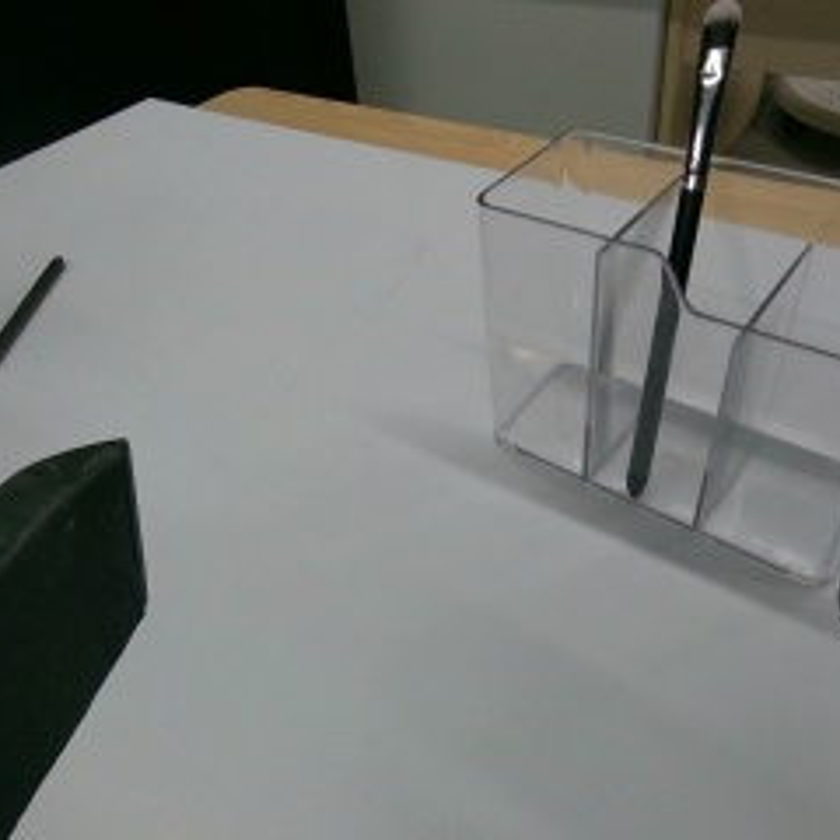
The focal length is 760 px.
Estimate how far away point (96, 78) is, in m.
1.25
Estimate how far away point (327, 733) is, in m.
0.21
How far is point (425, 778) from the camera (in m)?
0.20
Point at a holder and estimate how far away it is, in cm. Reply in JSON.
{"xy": [838, 264], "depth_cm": 22.7}
